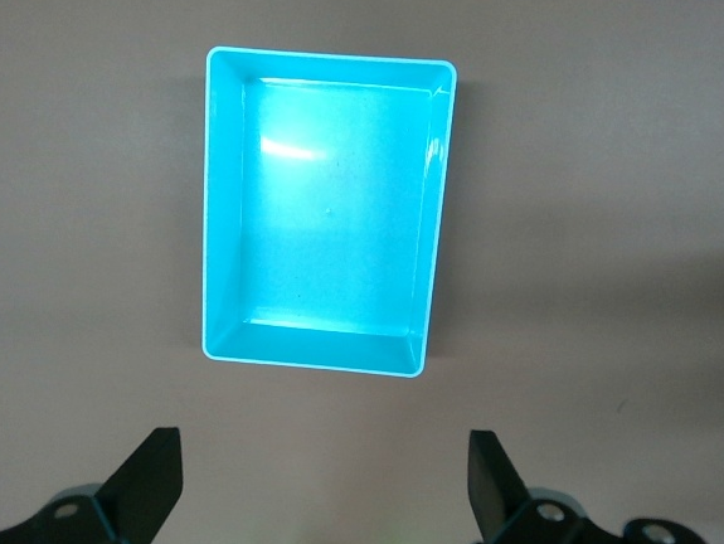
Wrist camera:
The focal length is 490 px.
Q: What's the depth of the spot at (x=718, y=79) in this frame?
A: Roughly 55 cm.
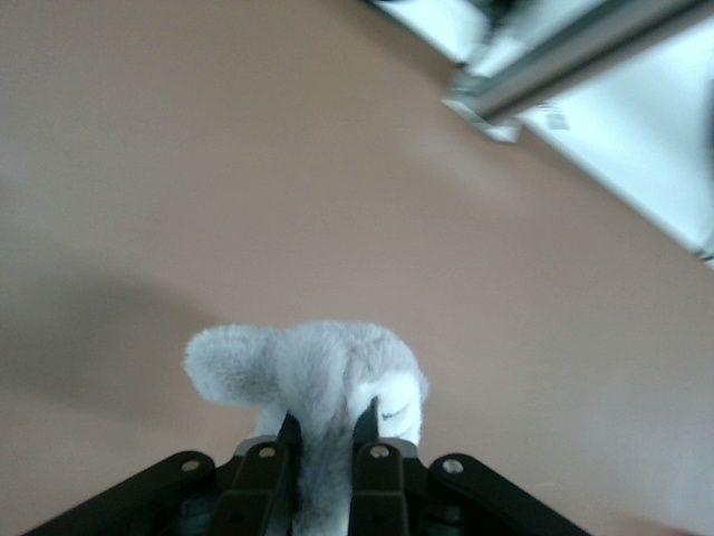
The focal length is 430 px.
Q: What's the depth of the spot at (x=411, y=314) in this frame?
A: Roughly 40 cm.
